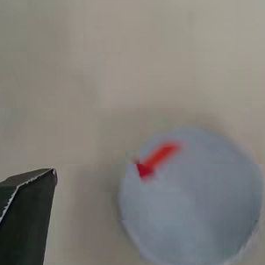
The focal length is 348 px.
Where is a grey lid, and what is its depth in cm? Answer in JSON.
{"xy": [192, 212], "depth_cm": 11.4}
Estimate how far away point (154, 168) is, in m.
0.120
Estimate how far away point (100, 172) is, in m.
0.119
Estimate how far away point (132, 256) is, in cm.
10.9
